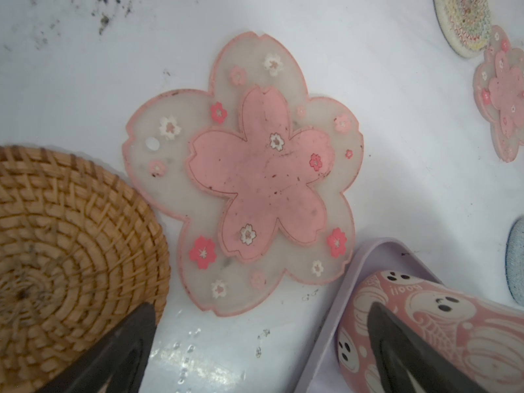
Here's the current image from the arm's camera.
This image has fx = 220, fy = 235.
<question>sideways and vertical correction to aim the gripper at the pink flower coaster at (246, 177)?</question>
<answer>left 0.8 centimetres, up 3.5 centimetres</answer>
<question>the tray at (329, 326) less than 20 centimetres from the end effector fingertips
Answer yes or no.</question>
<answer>yes</answer>
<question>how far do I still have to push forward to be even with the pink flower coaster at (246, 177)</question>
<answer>6.1 centimetres</answer>
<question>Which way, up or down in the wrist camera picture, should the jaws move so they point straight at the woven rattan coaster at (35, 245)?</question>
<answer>up</answer>
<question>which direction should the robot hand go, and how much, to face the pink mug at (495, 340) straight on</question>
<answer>right 10.0 centimetres, down 0.7 centimetres</answer>
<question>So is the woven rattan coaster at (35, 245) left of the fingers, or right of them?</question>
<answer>left</answer>
